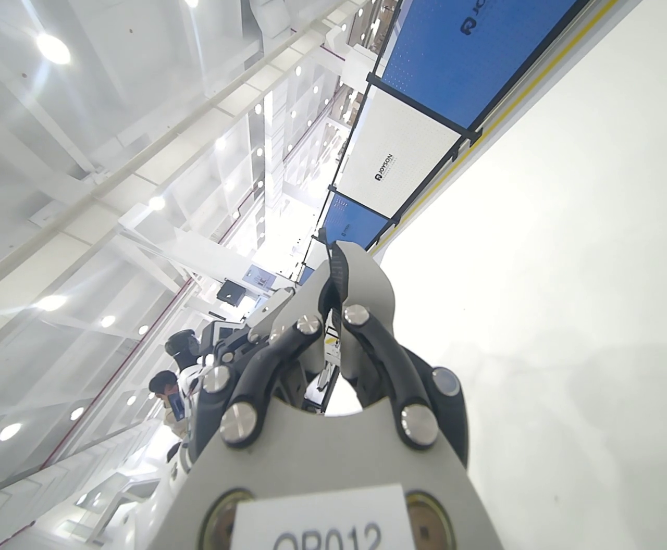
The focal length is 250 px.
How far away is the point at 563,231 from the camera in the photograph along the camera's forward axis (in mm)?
201

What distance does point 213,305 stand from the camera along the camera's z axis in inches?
297.32

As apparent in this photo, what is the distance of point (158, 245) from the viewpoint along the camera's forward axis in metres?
5.241

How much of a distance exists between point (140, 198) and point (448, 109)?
6.200m

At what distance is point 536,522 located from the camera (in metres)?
0.130

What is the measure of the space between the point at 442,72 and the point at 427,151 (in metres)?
0.671

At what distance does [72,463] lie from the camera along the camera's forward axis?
6158 mm

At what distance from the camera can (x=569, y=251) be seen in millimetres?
188

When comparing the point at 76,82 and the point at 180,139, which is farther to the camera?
the point at 180,139

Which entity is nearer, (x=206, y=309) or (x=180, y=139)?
(x=180, y=139)

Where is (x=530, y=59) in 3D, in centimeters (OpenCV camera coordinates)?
(136.6, -145.1, 165.2)

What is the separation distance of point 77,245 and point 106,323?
8.604 feet

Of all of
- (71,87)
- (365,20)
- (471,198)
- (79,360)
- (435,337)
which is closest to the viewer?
(435,337)

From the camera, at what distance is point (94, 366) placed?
626.4 centimetres

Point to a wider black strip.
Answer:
(336,265)

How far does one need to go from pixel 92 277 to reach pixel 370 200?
6.559m

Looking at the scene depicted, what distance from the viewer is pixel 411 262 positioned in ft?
1.578

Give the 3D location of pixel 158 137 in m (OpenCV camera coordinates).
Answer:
(-4.847, -3.451, 6.312)
